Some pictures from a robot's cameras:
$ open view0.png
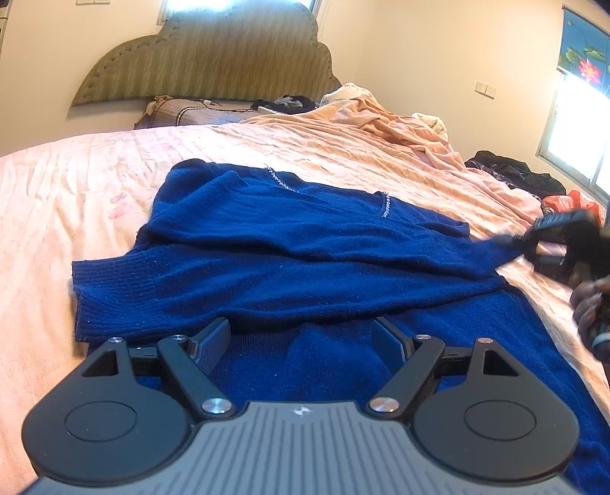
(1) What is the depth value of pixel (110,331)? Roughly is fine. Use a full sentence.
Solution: Pixel (110,331) has a depth from the camera of 0.11m.
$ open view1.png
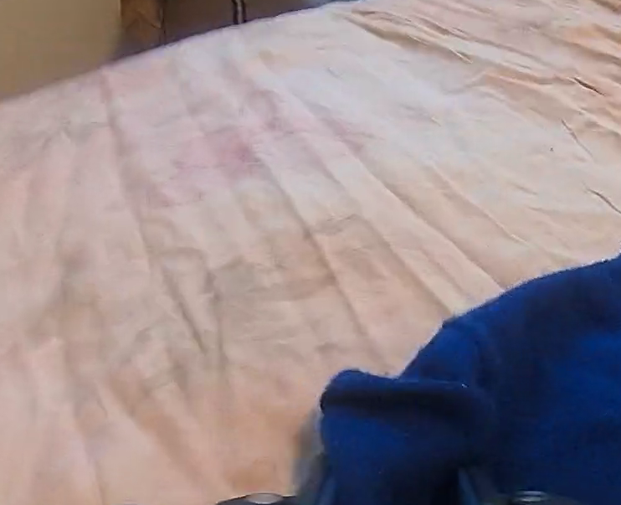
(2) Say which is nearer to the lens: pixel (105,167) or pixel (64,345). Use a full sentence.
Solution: For pixel (105,167) versus pixel (64,345), closer to the camera is pixel (64,345).
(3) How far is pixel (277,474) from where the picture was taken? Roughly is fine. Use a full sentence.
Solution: The range from the camera to pixel (277,474) is 0.15m.
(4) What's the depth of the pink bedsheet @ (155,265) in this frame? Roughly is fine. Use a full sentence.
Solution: Looking through the camera, the pink bedsheet @ (155,265) is about 0.22m away.
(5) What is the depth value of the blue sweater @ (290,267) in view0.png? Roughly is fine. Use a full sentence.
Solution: The blue sweater @ (290,267) in view0.png has a depth from the camera of 0.20m.
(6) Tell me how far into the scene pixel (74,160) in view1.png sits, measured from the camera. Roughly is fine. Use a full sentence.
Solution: The distance between the lens and pixel (74,160) in view1.png is 0.29m.
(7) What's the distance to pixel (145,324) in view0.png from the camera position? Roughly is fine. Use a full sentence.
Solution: The z-distance from the camera to pixel (145,324) in view0.png is 0.12m.
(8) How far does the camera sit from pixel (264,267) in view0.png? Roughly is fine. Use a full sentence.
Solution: The range from the camera to pixel (264,267) in view0.png is 0.20m.
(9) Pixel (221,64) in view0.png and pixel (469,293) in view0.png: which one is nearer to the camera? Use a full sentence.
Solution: Depth-wise, of pixel (221,64) in view0.png and pixel (469,293) in view0.png, the nearer is pixel (469,293) in view0.png.
